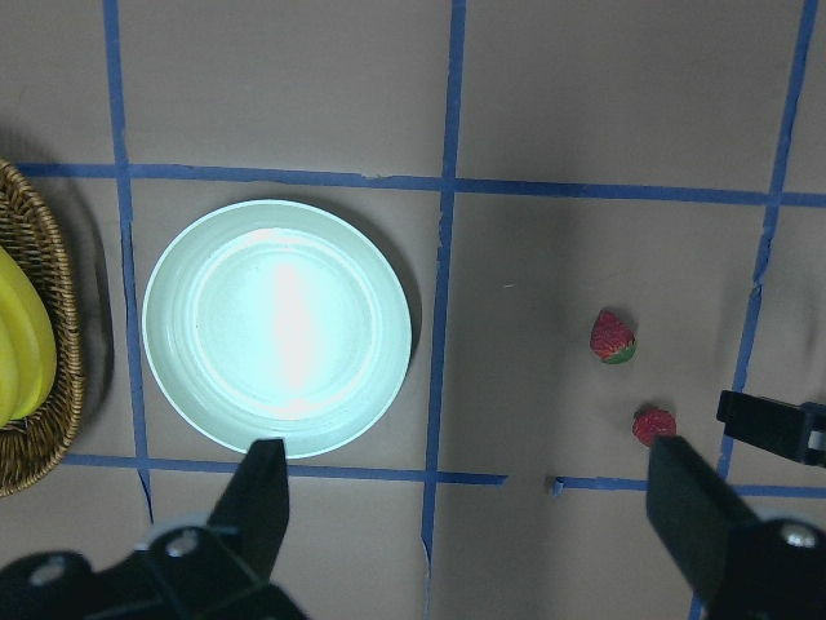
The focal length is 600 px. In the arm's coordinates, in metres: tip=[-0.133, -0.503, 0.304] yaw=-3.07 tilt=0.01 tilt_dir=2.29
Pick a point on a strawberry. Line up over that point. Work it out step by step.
Strawberry: at (612, 339)
Going straight down, the gripper lands at: (444, 272)
Offset right in the picture ≈ 0.122 m
Offset up in the picture ≈ -0.048 m
Picture right, in the arm's axes = (cos(yaw), sin(yaw)) = (cos(-3.07), sin(-3.07)) = (-0.997, -0.072)
Picture up, in the arm's axes = (-sin(yaw), cos(yaw)) = (0.072, -0.997)
Move = offset right * picture right + offset up * picture up = 0.122 * (-0.997, -0.072) + (-0.048) * (0.072, -0.997) = (-0.125, 0.039) m
New position = tip + move = (-0.133, -0.503) + (-0.125, 0.039) = (-0.258, -0.464) m
Length of the move = sqrt((-0.125)^2 + 0.039^2) = 0.131 m
Lined up to begin with (within 0.02 m)? 0.131 >= 0.02, so no
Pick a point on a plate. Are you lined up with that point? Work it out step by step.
Plate: at (276, 315)
Going straight down, the gripper lands at: (444, 272)
Offset right in the picture ≈ -0.129 m
Offset up in the picture ≈ -0.032 m
Picture right, in the arm's axes = (cos(yaw), sin(yaw)) = (cos(-3.07), sin(-3.07)) = (-0.997, -0.072)
Picture up, in the arm's axes = (-sin(yaw), cos(yaw)) = (0.072, -0.997)
Move = offset right * picture right + offset up * picture up = -0.129 * (-0.997, -0.072) + (-0.032) * (0.072, -0.997) = (0.126, 0.041) m
New position = tip + move = (-0.133, -0.503) + (0.126, 0.041) = (-0.007, -0.462) m
Length of the move = sqrt(0.126^2 + 0.041^2) = 0.133 m
Lined up (within 0.02 m)? 0.133 >= 0.02, so no
